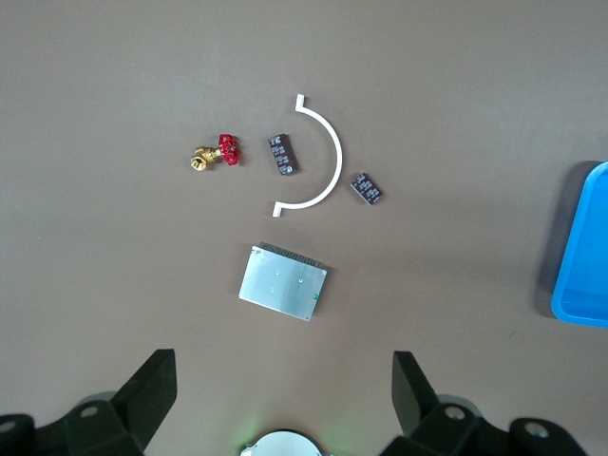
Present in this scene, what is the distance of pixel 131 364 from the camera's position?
0.732 meters

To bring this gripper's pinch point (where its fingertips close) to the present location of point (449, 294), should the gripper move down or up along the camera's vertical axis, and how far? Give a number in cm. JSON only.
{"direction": "down", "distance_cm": 4.7}

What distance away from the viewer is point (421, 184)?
60.0cm

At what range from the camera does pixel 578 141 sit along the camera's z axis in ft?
1.841

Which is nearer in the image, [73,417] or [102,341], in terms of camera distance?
[73,417]

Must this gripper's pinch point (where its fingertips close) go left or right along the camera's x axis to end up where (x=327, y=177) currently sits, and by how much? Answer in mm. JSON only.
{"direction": "right", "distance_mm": 44}

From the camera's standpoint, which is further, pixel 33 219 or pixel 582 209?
pixel 33 219

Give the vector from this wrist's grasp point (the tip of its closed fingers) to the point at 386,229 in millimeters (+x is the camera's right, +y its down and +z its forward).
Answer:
(144, -67, 458)

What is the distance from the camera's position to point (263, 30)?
570mm

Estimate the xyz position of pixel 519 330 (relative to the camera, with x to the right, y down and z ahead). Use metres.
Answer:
(0.371, 0.172, 0.639)

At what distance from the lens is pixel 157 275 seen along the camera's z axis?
2.240 feet

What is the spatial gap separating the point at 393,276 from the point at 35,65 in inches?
27.81

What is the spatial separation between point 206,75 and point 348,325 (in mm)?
491

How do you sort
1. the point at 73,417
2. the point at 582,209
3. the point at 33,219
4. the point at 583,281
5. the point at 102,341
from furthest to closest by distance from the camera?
1. the point at 102,341
2. the point at 33,219
3. the point at 583,281
4. the point at 582,209
5. the point at 73,417

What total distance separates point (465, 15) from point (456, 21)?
0.045 feet

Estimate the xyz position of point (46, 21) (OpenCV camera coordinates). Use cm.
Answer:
(-42.6, -34.4, 59.8)

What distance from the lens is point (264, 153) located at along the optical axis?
0.613 metres

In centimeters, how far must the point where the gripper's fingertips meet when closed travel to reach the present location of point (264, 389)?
60.7

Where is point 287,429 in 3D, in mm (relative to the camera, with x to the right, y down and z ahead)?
(-39, 395, 730)

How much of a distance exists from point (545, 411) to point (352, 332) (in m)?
0.383

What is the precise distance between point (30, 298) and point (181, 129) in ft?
1.523

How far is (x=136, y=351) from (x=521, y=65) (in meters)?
0.838

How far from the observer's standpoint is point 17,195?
2.208 ft

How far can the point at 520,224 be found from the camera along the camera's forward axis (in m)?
0.599

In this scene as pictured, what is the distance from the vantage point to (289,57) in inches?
22.65

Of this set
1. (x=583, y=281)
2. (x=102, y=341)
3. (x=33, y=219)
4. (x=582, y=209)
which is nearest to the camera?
(x=582, y=209)

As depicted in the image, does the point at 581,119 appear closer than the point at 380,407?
Yes
